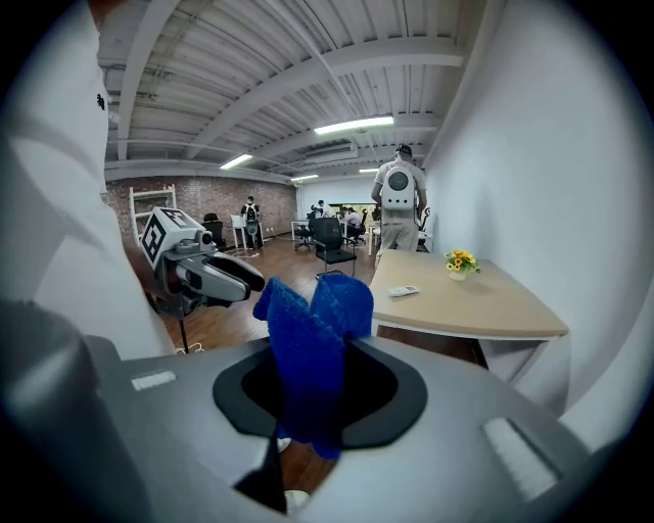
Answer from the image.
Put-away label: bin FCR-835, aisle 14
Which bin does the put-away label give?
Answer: FCR-835
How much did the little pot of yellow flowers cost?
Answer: The photo can't show its price.
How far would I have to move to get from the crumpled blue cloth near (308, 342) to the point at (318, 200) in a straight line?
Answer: 5.70 m
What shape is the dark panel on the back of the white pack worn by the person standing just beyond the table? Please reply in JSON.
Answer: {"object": "dark panel on the white pack", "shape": "round"}
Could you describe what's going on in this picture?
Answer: This is a fisheye view of a large room with a wooden floor, a brick wall and a white ceiling with exposed beams. A gripper holds a piece of fabric in the foreground, next to a table with a small flower pot on it. Farther back, several people are standing or sitting among desks and chairs, and some wear white packs on their backs.
